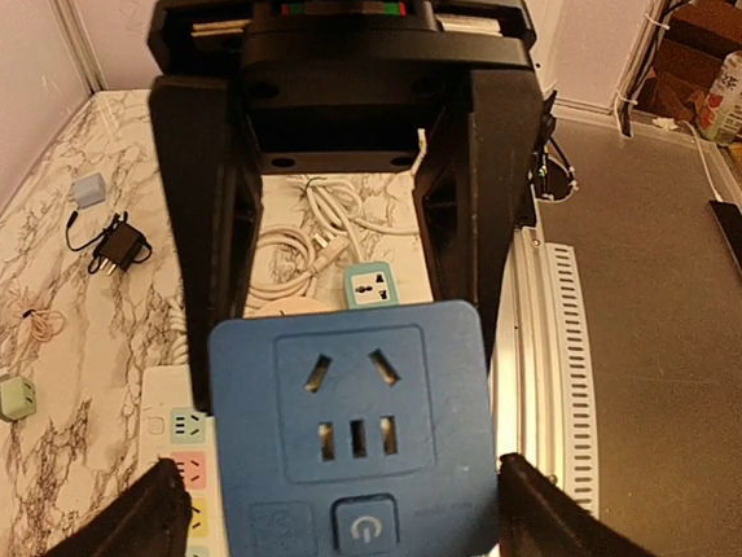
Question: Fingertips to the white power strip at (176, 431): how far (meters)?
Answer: ~0.313 m

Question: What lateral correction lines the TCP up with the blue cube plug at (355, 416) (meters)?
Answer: right: 0.003 m

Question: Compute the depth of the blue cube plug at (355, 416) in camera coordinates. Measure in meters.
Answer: ~0.084 m

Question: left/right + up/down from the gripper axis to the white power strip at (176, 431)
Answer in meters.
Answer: left: 0.143 m, down: 0.202 m

